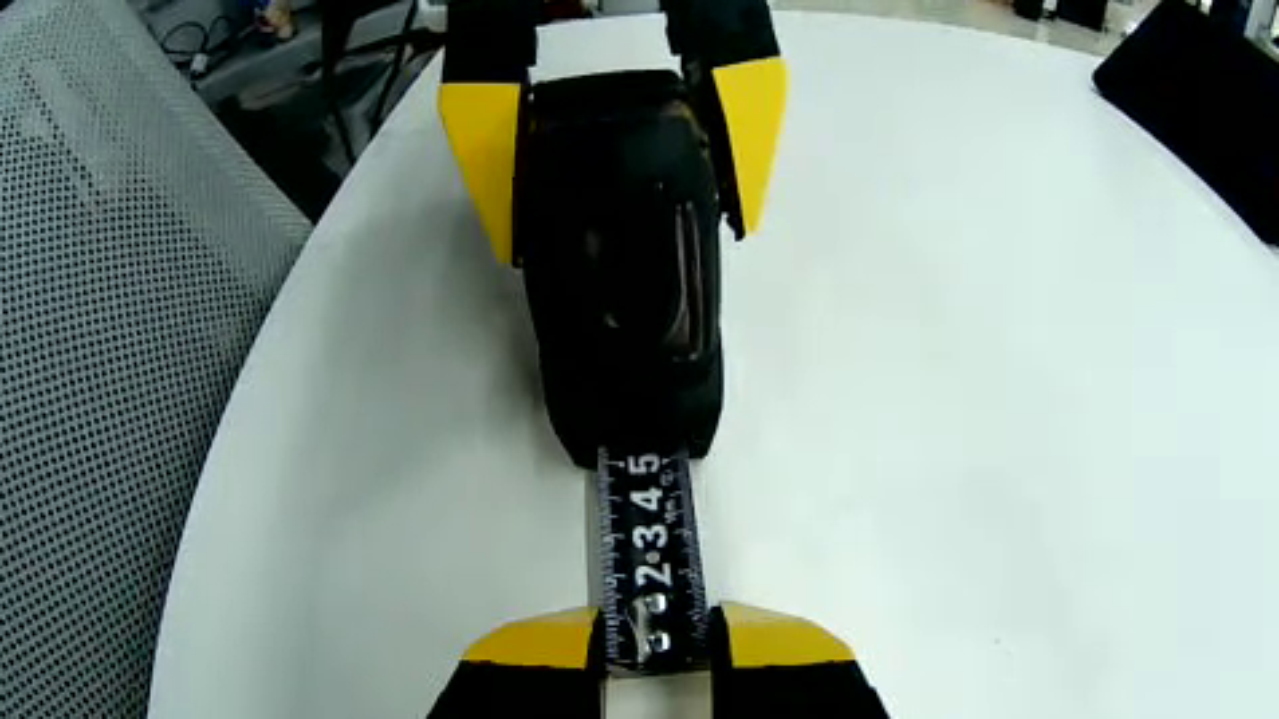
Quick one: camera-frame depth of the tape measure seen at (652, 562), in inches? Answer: Close to 4.9 in.
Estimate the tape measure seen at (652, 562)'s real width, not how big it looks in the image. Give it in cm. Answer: I'd put it at 2.2 cm.
